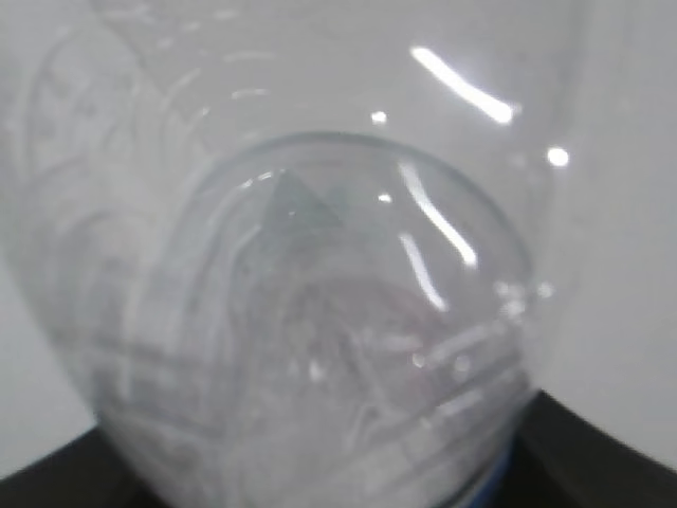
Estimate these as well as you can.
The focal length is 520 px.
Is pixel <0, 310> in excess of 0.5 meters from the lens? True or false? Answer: false
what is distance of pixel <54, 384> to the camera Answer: 0.309 meters
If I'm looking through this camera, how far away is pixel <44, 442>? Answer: 0.289 meters
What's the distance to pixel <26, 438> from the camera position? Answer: 0.278 meters
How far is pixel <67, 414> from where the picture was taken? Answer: 0.311 meters
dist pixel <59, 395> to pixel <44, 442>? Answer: 0.030 meters
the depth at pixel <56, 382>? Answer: 0.312 meters
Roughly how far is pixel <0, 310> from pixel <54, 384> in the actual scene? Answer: 0.054 meters
